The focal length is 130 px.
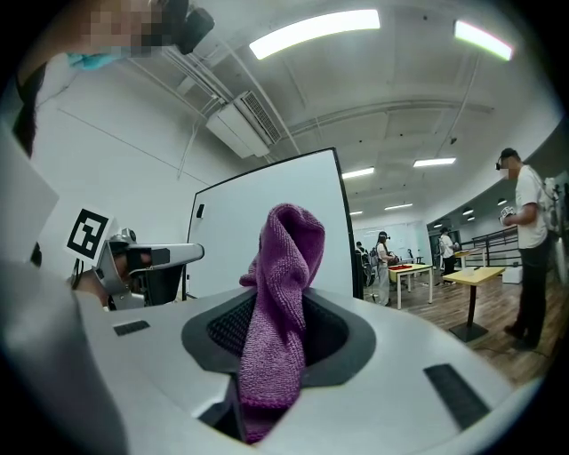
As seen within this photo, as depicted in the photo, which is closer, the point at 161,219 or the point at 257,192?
the point at 257,192

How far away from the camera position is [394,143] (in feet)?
7.87

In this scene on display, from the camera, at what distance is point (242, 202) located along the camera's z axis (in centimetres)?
83.3

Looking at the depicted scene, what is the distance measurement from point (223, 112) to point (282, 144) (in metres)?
1.59

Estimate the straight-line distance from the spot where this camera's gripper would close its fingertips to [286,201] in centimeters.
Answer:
62.2

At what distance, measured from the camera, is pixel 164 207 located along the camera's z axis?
1.17 meters

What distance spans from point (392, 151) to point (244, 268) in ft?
13.78

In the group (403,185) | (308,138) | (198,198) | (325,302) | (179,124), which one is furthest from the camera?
(403,185)

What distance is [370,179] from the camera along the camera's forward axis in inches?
156.66

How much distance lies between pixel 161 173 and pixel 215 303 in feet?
5.77

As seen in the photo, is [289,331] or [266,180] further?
[266,180]

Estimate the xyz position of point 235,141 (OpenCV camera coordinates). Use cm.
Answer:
(-71.3, -125.4, 181.8)

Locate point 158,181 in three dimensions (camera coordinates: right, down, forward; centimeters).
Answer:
(-131.0, -44.6, 110.2)

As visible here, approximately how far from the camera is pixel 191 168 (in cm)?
148.6

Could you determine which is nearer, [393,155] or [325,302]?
[325,302]

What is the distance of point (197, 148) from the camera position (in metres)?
1.56

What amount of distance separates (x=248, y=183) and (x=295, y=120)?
2017 millimetres

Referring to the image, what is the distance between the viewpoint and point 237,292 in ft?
0.28

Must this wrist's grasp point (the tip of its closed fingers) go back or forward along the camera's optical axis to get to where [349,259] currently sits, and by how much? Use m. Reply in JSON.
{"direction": "forward", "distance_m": 0.404}

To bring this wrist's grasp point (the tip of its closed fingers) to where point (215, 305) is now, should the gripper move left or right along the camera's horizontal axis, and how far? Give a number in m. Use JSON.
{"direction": "left", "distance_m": 0.032}

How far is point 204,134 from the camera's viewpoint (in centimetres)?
163.9

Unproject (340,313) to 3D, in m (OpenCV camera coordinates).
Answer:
(0.032, 0.048, 0.061)

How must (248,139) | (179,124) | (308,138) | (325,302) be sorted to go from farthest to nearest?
(308,138)
(248,139)
(179,124)
(325,302)

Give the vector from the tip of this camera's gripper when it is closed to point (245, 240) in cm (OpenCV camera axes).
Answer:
(-19.9, 4.3, 64.6)

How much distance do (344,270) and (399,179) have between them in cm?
537.9

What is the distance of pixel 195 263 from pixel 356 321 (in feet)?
3.69

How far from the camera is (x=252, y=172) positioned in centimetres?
86.1
